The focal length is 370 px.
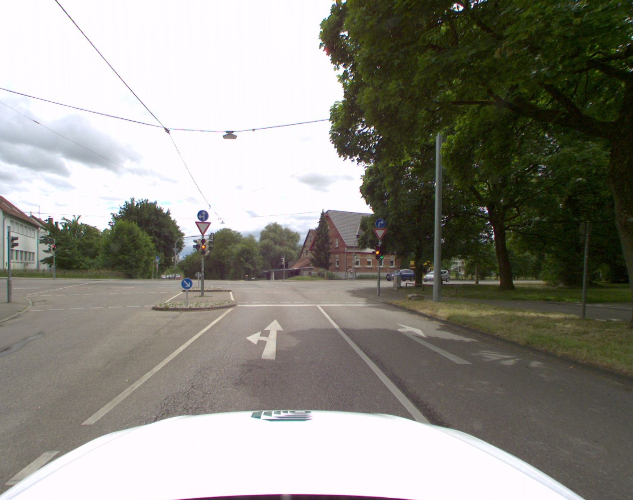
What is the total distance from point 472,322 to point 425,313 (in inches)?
117

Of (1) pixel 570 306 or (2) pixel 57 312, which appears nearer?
(2) pixel 57 312

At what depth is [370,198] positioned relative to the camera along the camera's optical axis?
29.0m

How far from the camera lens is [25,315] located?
11.5m

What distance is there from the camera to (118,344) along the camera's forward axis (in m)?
7.02

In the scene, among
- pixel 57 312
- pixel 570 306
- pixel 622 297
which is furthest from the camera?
pixel 622 297

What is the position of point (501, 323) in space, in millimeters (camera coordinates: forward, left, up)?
(10032, -4697, -1892)

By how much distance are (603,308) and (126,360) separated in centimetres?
1599

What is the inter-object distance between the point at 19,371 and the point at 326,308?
419 inches

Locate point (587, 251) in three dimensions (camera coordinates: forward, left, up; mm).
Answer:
(11133, -7389, -75)

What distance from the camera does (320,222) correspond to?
5508 cm

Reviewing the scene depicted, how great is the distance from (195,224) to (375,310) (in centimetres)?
991

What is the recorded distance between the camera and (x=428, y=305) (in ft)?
48.0

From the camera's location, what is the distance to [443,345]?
7.91m

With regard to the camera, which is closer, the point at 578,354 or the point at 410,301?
the point at 578,354

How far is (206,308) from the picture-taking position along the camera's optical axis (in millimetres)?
12970

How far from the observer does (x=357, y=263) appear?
181 ft

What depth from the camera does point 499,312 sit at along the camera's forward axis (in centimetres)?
1211

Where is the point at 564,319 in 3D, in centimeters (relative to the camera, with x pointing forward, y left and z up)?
(1054, -652, -188)

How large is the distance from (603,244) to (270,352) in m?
28.6

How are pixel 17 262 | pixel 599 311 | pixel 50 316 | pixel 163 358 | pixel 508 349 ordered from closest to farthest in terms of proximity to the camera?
pixel 163 358 → pixel 508 349 → pixel 50 316 → pixel 599 311 → pixel 17 262

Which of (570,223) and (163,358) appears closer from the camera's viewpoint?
(163,358)

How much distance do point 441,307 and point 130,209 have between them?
6081 cm
